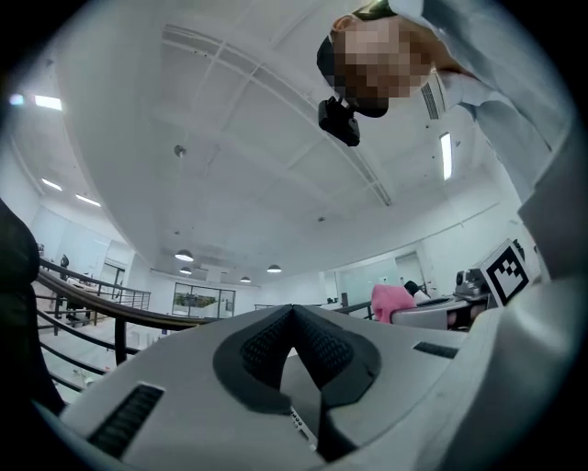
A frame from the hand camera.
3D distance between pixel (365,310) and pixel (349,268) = 176 centimetres.
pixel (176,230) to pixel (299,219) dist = 426 centimetres.
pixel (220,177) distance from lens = 263 centimetres.
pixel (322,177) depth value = 287 centimetres.
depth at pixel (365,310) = 428 centimetres.
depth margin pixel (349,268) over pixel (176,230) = 145 centimetres.
